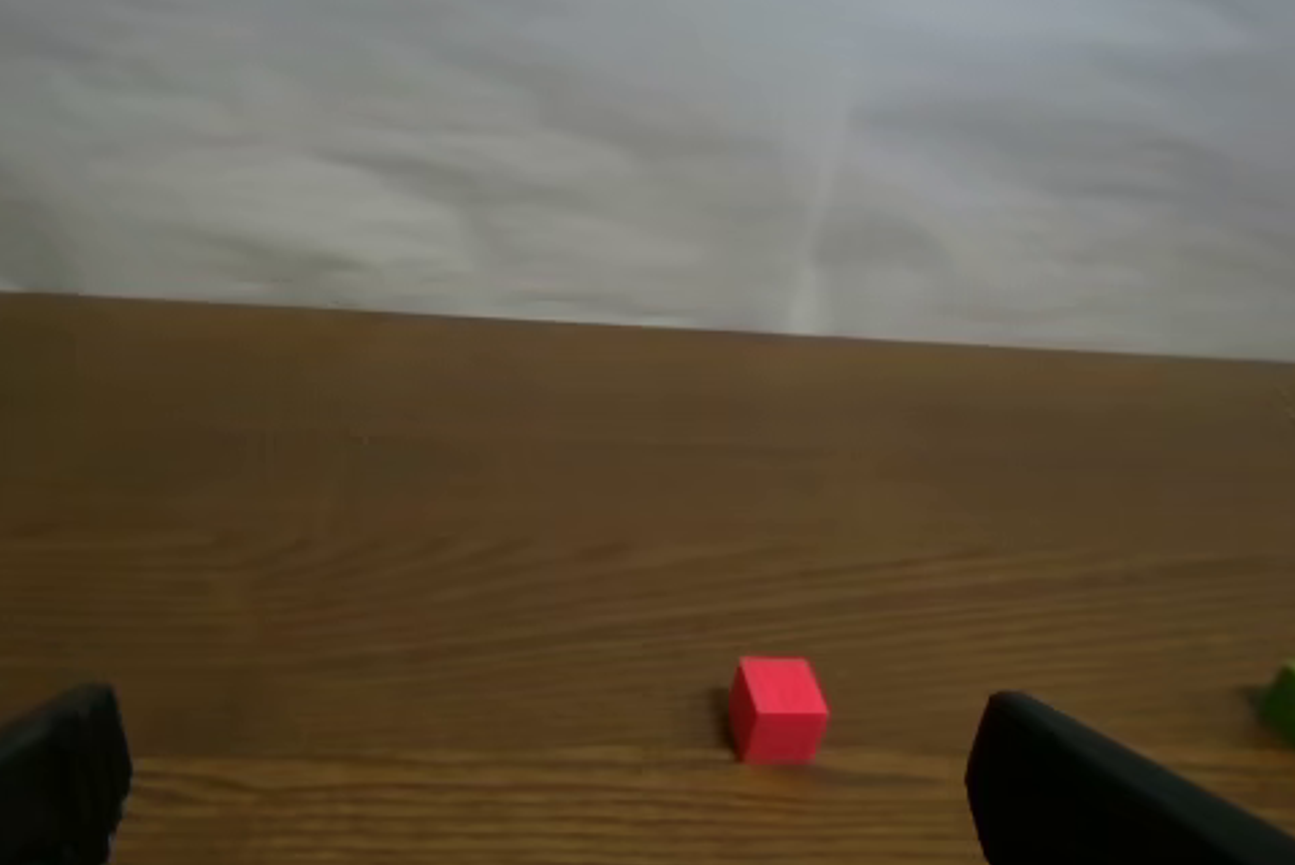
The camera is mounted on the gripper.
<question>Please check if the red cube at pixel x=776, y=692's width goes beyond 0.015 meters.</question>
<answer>Yes</answer>
